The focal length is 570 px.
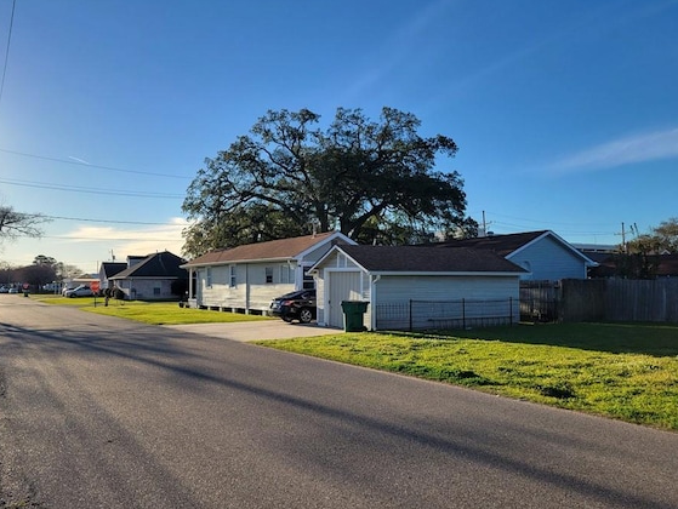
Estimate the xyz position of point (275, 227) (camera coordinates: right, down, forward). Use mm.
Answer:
(-5238, -2263, 46952)

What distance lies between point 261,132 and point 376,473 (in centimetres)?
4321

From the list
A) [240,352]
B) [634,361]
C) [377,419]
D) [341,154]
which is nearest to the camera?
[377,419]

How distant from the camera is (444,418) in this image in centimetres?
737

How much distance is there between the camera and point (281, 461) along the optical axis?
5515 millimetres

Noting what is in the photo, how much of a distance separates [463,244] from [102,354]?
2676cm

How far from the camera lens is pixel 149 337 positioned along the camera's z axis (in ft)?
61.0

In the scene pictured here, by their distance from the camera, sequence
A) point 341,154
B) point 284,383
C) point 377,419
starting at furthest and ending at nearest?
1. point 341,154
2. point 284,383
3. point 377,419

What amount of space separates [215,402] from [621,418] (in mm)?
5523

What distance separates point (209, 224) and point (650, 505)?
43417mm

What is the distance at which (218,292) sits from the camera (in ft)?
119

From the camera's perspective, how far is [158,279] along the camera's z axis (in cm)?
6000

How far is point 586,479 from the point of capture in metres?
5.05

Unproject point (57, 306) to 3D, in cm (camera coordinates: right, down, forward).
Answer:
(-2335, 427, 4667)

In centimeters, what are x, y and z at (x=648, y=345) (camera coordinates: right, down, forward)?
(789, 234, 1455)

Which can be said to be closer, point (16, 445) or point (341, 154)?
point (16, 445)

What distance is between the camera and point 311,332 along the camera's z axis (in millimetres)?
20152

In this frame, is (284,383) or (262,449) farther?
(284,383)

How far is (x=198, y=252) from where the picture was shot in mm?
46656

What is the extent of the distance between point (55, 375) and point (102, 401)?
3290 millimetres

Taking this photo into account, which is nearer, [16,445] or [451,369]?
[16,445]

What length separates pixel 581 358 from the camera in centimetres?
1244

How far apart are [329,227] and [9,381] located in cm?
3600
